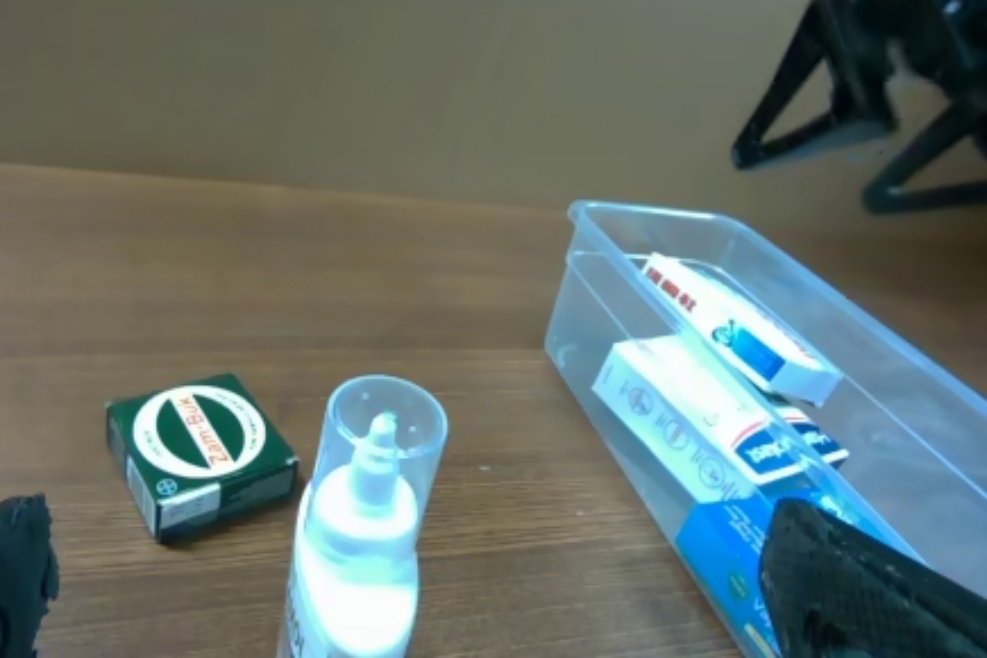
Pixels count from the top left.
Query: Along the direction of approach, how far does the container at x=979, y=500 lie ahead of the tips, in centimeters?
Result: approx. 17.1 centimeters
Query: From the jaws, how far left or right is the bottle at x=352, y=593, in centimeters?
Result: left: 1.3 centimeters
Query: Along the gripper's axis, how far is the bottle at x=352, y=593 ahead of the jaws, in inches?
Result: approx. 2.2 inches
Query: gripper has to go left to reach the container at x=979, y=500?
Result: no
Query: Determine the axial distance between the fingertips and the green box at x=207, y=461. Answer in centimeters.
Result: approx. 17.1 centimeters
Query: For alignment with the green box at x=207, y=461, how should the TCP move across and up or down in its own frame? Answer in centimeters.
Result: left: 8.4 centimeters, down: 13.4 centimeters
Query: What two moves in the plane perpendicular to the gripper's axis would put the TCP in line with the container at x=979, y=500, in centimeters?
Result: right: 24.8 centimeters, down: 15.6 centimeters
